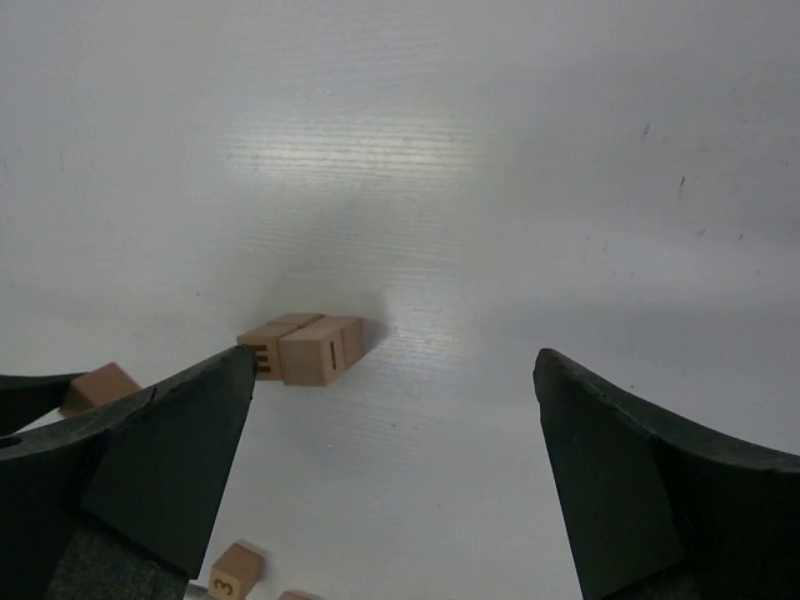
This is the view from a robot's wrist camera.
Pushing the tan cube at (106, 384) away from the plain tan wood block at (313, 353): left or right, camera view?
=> left
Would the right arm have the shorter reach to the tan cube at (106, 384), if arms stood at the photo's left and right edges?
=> no
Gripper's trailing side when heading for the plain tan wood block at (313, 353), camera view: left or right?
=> right
